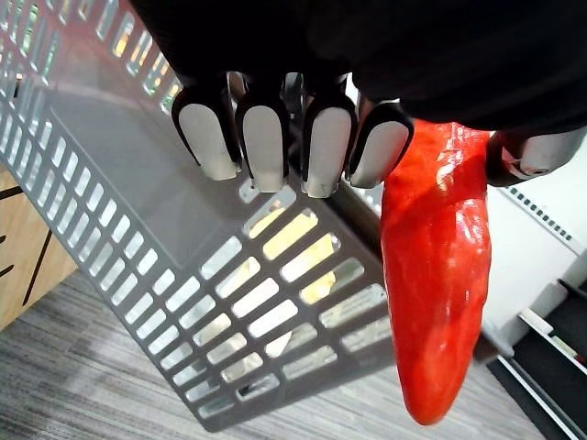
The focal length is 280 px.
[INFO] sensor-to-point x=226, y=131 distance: 9 cm
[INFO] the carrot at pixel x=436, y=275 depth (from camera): 8 cm
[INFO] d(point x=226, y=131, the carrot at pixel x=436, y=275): 8 cm
